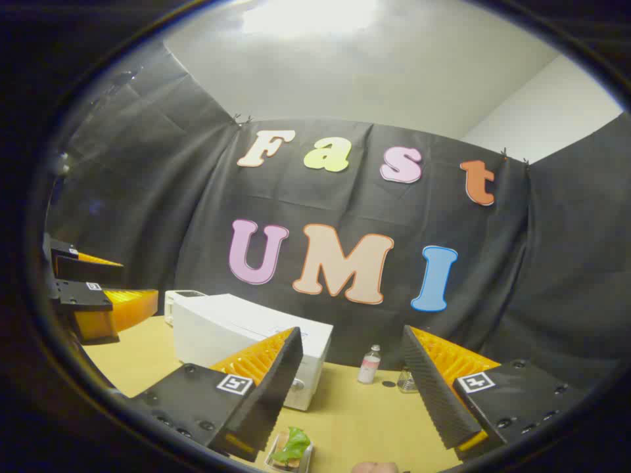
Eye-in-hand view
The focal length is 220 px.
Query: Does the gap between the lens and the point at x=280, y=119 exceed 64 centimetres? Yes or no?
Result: Yes.
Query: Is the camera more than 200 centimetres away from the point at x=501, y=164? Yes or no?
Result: No.
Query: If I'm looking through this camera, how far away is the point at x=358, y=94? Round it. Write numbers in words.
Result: One hundred fifty-nine centimetres.
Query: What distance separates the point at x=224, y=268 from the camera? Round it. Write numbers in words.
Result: Eighty-eight centimetres.
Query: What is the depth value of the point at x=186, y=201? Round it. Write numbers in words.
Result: Ninety-six centimetres.
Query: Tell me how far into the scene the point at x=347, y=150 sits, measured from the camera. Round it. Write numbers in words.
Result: Ninety-four centimetres.
